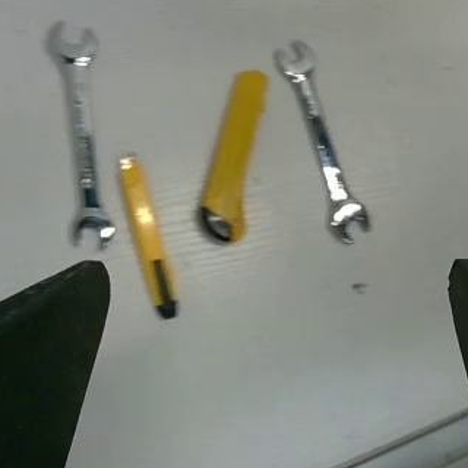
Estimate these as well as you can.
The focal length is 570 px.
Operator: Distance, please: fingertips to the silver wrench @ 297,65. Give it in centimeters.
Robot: 30.4
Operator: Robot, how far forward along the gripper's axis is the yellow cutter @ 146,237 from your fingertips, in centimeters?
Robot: 13.2
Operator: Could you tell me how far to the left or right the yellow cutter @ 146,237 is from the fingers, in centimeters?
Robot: 9.0 to the left
